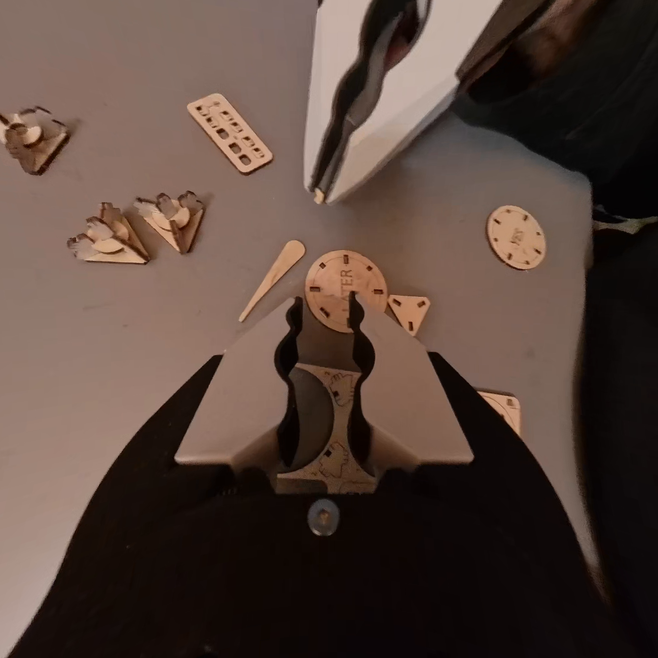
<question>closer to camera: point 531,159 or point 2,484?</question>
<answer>Point 2,484</answer>
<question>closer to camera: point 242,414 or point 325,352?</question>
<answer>Point 242,414</answer>
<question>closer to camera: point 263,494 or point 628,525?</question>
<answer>Point 263,494</answer>
